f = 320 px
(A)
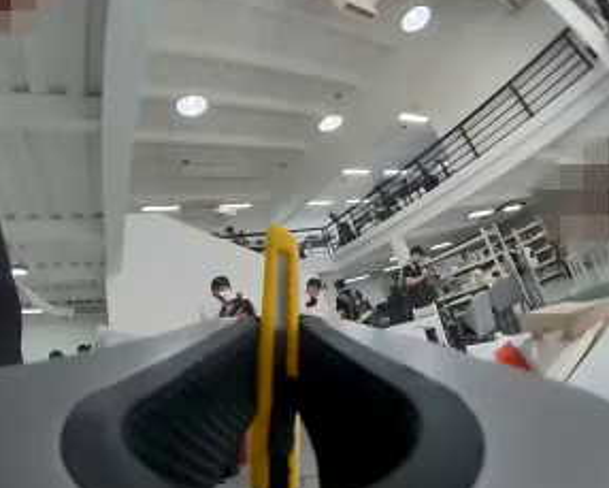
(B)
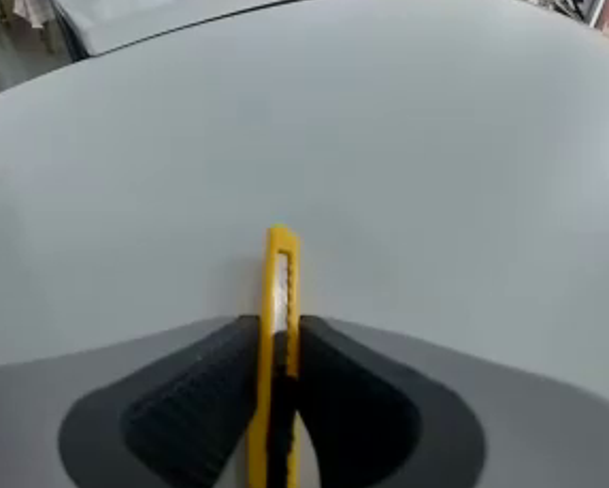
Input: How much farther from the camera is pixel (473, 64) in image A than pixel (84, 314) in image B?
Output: 428 cm.
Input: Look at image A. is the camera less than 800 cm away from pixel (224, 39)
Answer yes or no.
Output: Yes.
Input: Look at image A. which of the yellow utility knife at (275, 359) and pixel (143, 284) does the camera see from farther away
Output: Pixel (143, 284).
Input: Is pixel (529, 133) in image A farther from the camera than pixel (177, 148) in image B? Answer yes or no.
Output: Yes.
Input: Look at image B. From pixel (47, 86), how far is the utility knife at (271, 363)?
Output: ~30 cm.
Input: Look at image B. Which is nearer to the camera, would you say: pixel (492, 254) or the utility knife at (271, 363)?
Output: The utility knife at (271, 363).
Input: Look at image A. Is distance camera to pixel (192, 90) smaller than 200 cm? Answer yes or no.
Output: No.
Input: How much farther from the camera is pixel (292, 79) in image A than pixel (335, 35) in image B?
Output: 434 cm.
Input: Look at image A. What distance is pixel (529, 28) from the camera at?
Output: ~356 cm.
